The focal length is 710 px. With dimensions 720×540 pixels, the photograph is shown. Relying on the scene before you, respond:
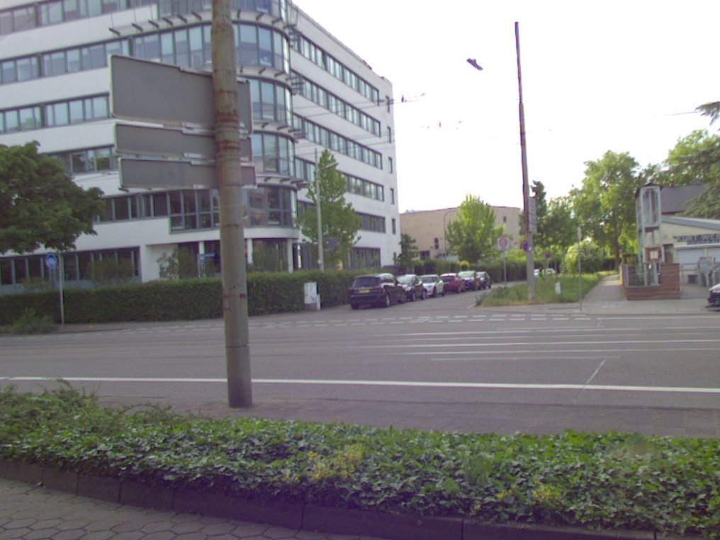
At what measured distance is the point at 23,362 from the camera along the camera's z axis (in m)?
18.9

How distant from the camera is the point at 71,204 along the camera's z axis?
3306 cm

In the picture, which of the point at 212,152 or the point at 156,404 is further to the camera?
the point at 156,404

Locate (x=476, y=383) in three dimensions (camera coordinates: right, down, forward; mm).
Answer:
(1854, 1748, 11132)

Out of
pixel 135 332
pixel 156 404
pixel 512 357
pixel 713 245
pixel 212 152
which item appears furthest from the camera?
pixel 713 245

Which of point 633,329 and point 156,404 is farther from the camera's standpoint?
point 633,329

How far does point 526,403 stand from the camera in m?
9.32

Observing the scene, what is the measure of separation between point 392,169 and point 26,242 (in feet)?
156

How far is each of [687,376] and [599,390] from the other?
1.66m

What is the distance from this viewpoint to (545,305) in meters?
29.6

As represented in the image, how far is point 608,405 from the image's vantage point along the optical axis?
829cm

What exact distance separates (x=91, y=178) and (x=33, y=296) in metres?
7.75

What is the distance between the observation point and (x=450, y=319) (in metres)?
26.0

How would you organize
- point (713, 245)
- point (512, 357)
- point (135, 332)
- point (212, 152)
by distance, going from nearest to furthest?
point (212, 152) → point (512, 357) → point (135, 332) → point (713, 245)

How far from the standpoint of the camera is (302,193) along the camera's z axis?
5222 cm

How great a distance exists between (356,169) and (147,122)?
5499 cm

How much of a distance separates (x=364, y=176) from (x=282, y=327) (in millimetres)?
39995

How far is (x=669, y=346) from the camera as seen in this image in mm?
13741

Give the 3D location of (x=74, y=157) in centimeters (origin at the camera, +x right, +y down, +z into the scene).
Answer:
(-1778, -679, 4476)

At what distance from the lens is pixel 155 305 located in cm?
3303

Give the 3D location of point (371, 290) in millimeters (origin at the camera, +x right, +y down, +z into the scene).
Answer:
(577, 942, 33462)

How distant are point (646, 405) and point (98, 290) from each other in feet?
121

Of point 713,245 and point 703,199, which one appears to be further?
point 703,199
